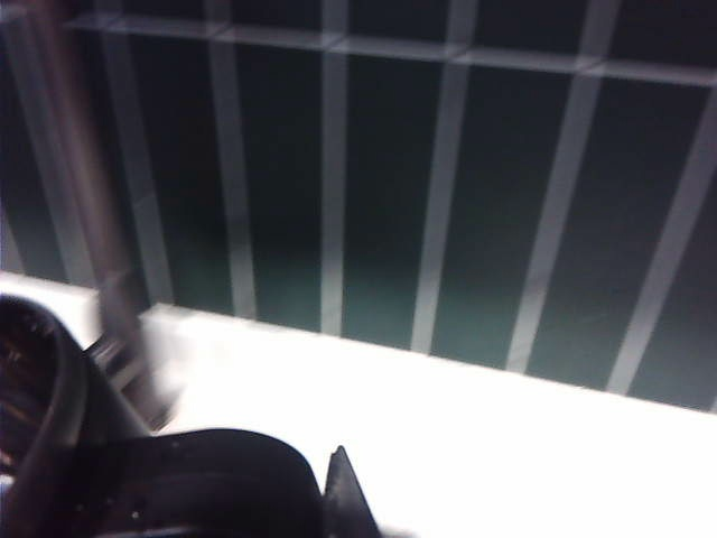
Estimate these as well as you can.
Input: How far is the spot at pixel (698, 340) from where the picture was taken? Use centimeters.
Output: Looks like 36 cm.
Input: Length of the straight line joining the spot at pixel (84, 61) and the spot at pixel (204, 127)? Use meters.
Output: That's roughly 0.09 m.
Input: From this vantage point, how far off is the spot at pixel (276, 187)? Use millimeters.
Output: The spot at pixel (276, 187) sits about 380 mm away.
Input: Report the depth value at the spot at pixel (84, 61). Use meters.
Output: 0.29 m from the camera.
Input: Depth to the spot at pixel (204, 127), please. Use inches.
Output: Close to 15 in.
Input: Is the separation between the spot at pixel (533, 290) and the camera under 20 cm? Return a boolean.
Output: False
